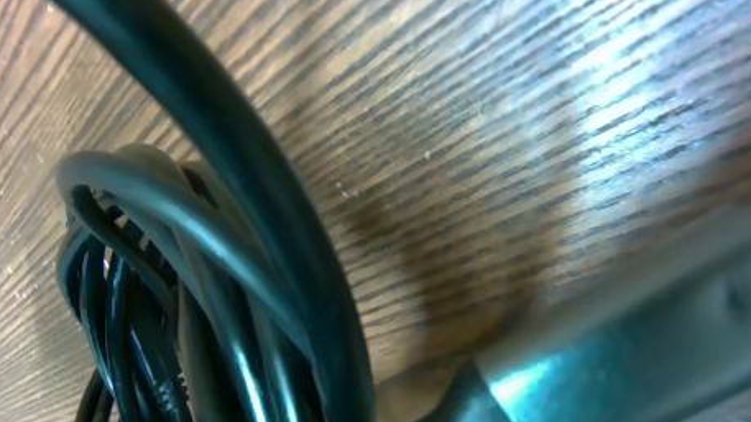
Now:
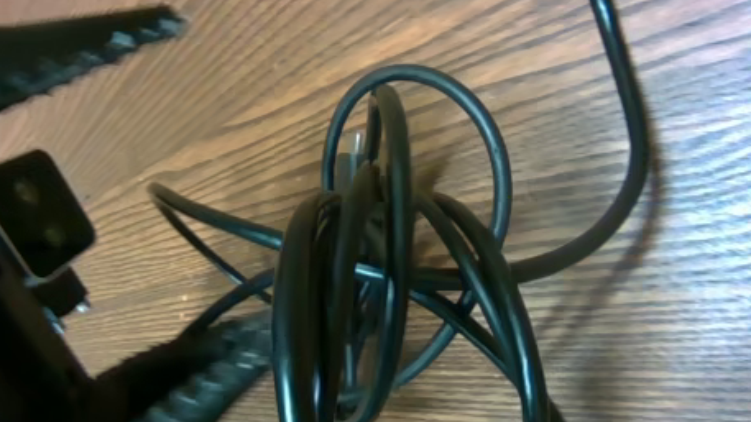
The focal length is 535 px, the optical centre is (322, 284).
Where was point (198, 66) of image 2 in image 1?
out of view
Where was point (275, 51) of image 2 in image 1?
out of view
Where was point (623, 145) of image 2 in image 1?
out of view
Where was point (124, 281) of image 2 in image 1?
out of view
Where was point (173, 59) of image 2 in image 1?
out of view
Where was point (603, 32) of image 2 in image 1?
out of view
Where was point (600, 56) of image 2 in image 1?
out of view
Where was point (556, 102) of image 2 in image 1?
out of view
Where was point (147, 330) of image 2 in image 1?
out of view
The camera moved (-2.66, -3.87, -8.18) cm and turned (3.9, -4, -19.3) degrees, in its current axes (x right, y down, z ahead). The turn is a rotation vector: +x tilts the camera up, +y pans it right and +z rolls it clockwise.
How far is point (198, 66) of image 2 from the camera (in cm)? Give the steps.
Same point in image 1: out of view, so can't triangulate
Estimated depth ≈ 29.2 cm
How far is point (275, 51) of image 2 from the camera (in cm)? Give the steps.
Same point in image 1: out of view, so can't triangulate
Estimated depth ≈ 24.8 cm
